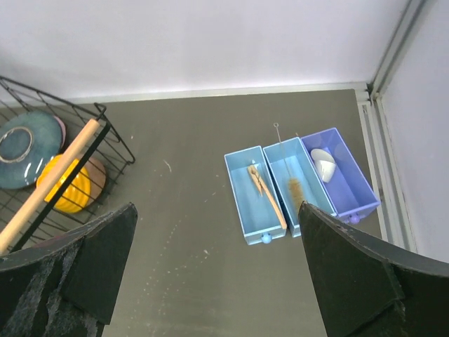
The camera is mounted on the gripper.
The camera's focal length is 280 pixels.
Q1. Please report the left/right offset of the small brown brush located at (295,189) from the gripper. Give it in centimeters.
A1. 13.9 cm right

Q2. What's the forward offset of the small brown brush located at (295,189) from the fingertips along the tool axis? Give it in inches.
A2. 9.0 in

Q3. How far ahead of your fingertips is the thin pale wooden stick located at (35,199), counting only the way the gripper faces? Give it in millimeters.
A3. 153 mm

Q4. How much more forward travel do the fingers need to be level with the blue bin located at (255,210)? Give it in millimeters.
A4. 216 mm

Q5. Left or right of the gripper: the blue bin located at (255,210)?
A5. right

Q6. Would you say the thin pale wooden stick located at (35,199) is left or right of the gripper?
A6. left

